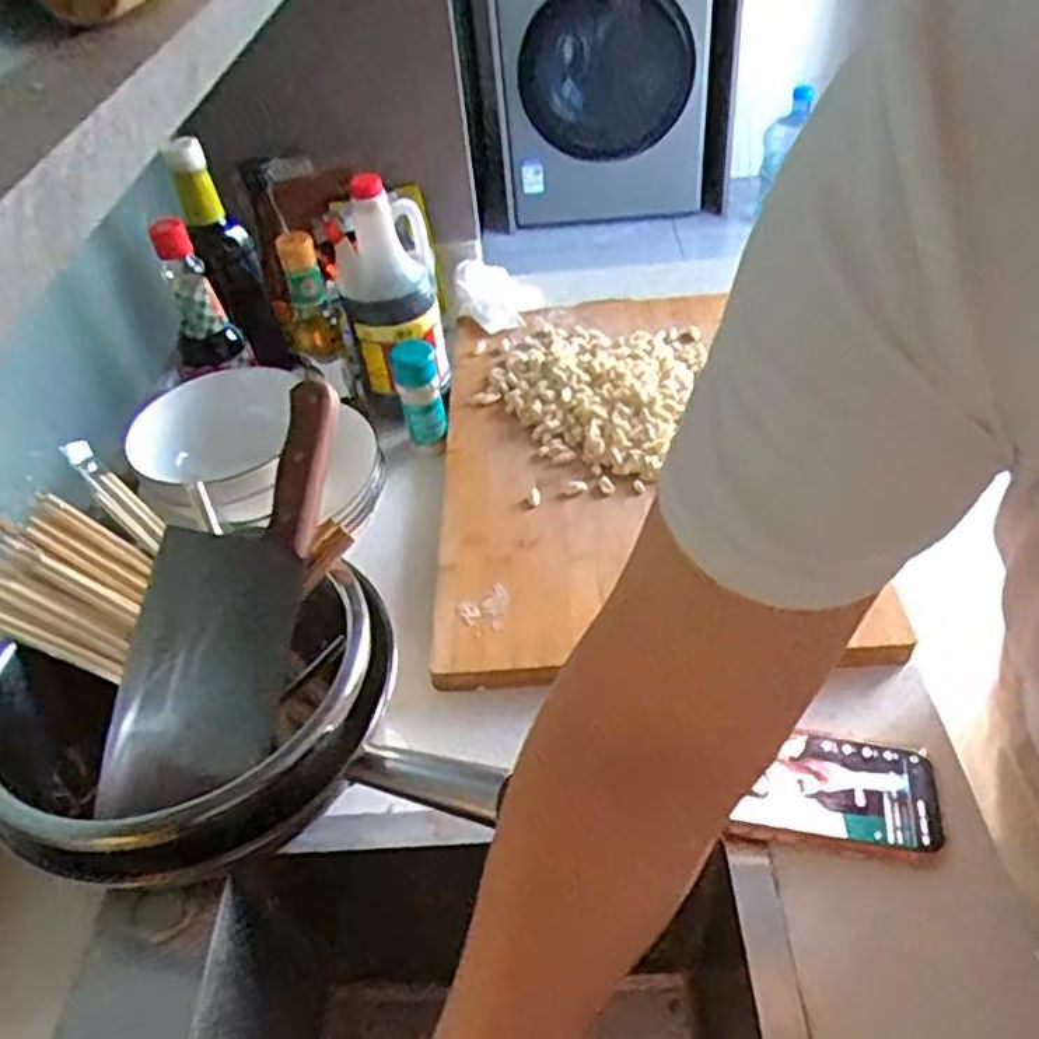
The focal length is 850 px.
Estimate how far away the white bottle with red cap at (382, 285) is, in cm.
78.0
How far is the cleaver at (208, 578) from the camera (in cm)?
55.8
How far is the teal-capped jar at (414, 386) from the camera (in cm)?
77.7
